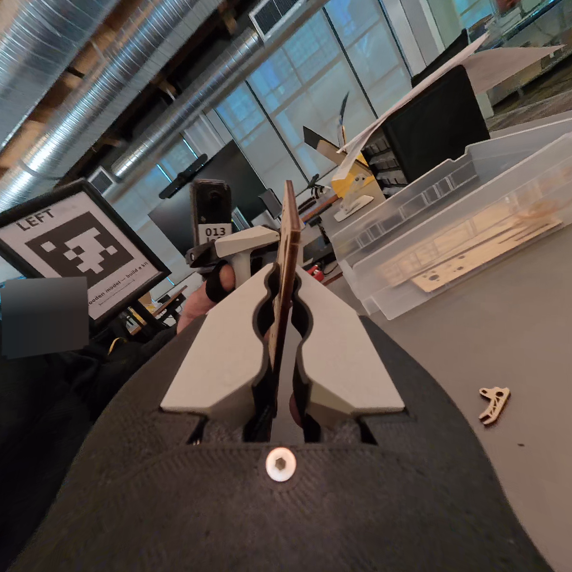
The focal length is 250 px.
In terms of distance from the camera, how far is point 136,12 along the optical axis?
2376mm

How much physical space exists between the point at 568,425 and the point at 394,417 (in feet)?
0.62

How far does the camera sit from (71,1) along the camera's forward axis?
1844mm

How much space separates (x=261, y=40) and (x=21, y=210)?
14.448 feet

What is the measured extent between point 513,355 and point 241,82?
217.28 inches

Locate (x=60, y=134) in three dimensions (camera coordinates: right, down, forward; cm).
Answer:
(-246.9, -165.1, 278.4)

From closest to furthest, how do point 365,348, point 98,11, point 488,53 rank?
1. point 365,348
2. point 488,53
3. point 98,11

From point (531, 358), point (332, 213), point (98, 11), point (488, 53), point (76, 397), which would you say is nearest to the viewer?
point (531, 358)

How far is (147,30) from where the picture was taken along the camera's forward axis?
2.40 m

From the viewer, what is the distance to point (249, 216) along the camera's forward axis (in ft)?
12.16

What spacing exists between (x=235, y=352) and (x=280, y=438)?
0.878ft

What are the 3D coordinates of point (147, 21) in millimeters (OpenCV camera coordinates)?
(-1276, -2433, 2367)

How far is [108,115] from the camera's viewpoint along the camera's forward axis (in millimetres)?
2895

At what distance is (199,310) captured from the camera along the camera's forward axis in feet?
0.78

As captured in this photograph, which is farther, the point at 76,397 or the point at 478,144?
the point at 478,144

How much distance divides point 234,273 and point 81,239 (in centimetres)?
62.5

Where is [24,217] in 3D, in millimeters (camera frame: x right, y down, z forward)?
(-586, -152, 565)

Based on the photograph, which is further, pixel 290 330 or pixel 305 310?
pixel 290 330

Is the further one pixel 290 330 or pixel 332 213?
pixel 332 213

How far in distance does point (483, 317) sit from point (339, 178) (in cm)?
44.8

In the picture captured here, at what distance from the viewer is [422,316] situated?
31.9 cm

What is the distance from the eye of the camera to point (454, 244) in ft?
1.00

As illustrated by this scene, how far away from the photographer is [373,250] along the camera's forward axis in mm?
509
